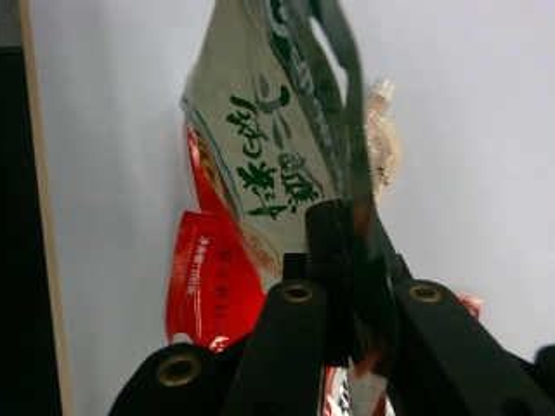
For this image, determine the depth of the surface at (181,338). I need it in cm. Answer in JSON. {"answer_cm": 22.8}
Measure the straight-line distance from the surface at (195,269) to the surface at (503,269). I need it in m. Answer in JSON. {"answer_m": 0.244}
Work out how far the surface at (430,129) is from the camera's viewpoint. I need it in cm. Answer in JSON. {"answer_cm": 31.3}
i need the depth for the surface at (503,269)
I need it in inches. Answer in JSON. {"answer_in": 11.6}
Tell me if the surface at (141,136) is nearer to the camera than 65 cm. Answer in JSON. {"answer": true}
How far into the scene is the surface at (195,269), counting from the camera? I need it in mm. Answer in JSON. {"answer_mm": 237}
